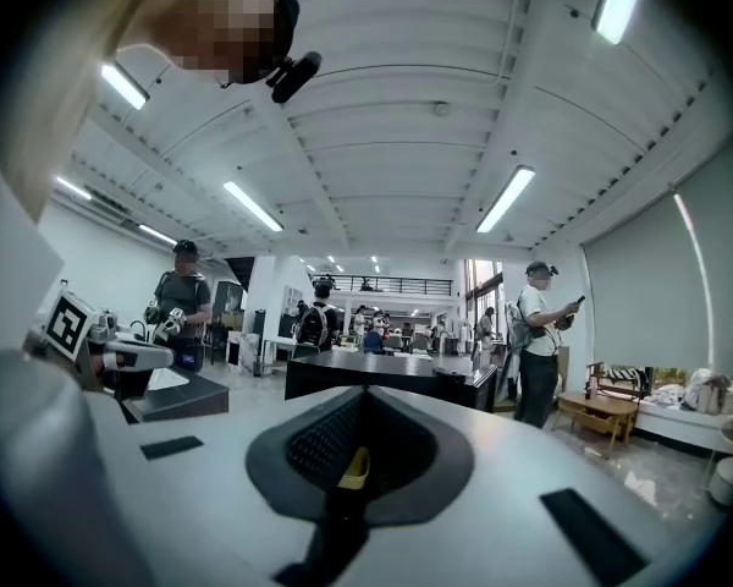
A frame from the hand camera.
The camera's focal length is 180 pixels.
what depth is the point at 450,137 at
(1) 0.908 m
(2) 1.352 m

(2) 1.352 m

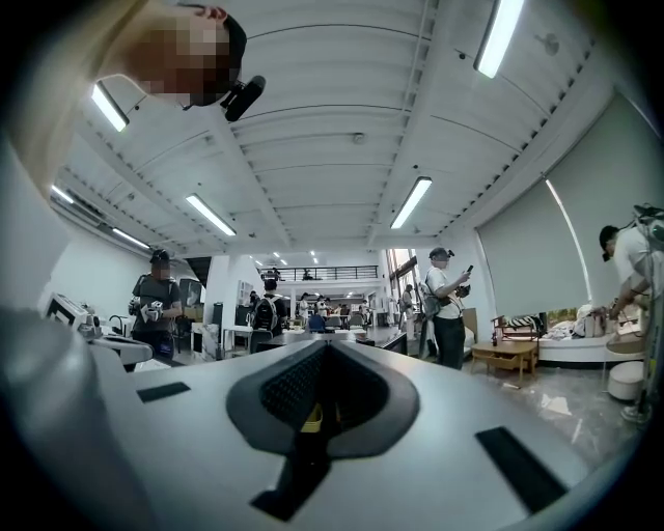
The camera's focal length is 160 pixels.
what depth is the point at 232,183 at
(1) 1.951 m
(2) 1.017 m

(1) 1.951 m

